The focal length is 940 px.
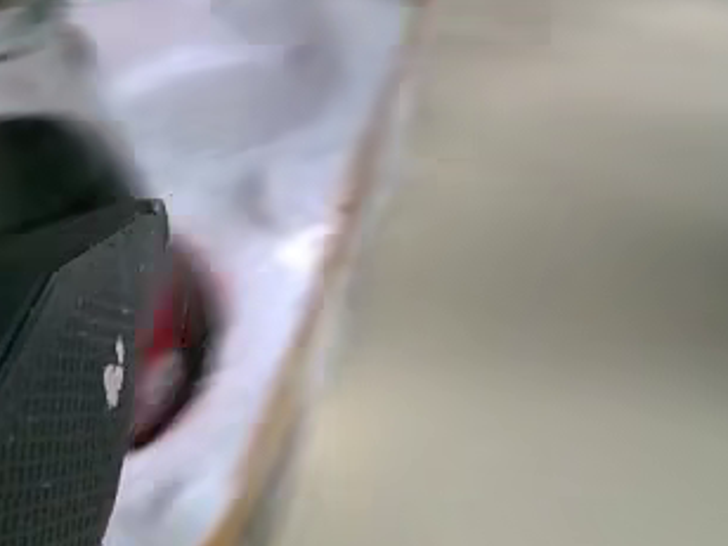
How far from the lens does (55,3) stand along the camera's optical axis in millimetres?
137

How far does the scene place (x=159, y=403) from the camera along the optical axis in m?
0.180

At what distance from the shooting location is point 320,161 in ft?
0.712

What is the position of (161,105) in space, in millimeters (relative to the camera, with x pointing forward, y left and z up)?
(263, 57, 48)

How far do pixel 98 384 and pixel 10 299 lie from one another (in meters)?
0.013

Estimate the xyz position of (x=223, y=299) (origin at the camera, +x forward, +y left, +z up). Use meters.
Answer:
(0.194, 0.029, -0.005)

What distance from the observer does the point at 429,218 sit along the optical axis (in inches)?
13.14

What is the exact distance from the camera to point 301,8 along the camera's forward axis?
0.905 feet

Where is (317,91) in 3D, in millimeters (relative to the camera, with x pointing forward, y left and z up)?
(240, 12, 47)

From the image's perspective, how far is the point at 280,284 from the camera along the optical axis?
196mm

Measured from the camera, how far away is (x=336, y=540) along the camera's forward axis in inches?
10.21

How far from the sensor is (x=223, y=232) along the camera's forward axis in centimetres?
20.5

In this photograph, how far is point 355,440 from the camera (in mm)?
278
